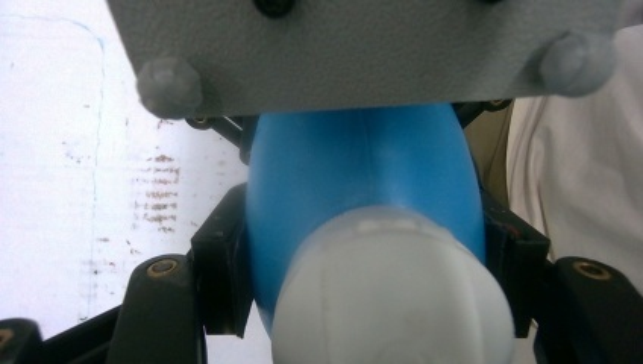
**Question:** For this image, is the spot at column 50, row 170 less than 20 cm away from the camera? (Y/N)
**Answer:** N

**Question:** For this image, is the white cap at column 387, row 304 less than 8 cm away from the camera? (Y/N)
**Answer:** Y

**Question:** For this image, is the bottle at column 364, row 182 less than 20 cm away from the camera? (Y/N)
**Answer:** Y

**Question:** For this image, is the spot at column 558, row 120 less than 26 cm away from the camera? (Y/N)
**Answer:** N

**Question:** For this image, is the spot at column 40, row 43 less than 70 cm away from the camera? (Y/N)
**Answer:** Y

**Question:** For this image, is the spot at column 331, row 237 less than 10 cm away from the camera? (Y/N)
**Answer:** Y

